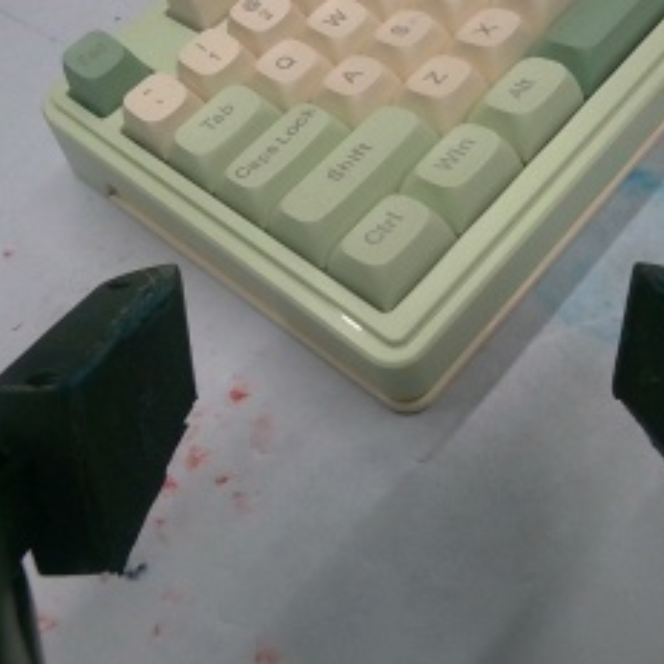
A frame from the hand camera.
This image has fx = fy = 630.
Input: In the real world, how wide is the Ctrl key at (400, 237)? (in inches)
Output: About 0.8 in.
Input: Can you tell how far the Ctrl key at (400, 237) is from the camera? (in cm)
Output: About 12.5 cm.
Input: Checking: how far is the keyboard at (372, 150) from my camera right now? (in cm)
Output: About 13.7 cm.
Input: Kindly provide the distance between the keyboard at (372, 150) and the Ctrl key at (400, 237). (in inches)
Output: About 1.0 in.
